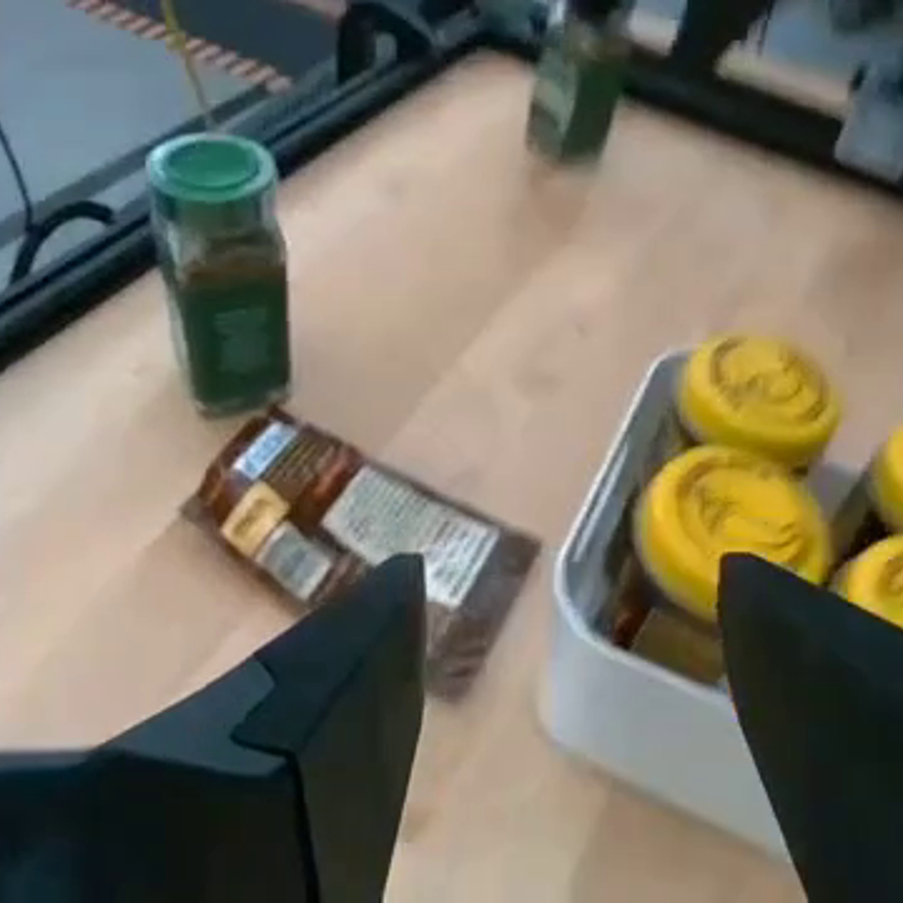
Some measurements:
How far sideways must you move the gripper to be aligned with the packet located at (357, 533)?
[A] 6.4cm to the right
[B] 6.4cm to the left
[B]
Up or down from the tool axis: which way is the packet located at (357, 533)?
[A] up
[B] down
[B]
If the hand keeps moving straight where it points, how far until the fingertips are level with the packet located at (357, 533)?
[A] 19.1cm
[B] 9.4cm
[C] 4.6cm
[A]
